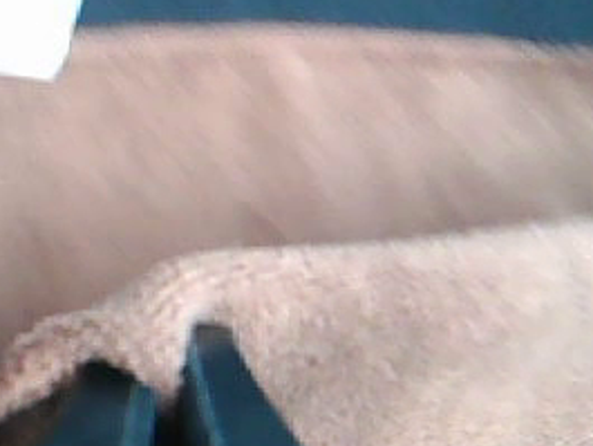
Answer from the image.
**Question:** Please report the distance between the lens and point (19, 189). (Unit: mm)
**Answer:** About 261 millimetres from the camera.

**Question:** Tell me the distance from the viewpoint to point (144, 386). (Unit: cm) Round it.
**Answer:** 10 centimetres.

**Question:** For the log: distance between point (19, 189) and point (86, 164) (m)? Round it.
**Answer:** Around 0.02 metres.

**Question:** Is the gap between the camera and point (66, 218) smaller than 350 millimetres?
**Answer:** Yes

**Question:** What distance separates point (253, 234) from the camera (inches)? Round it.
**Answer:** Approximately 12 inches.

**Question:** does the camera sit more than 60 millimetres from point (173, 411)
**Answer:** Yes

